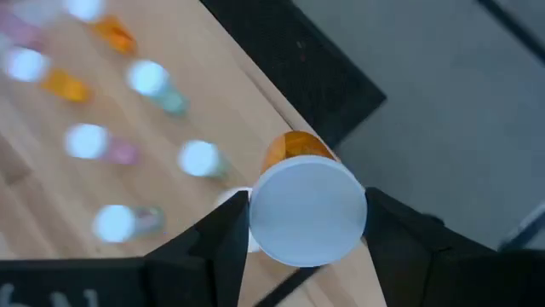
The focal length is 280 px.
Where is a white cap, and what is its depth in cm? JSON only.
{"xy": [88, 136], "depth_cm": 20.9}
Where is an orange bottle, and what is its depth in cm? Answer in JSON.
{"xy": [29, 67], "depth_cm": 21.8}
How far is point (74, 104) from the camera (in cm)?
27.5
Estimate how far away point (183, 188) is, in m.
0.262
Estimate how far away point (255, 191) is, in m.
0.098
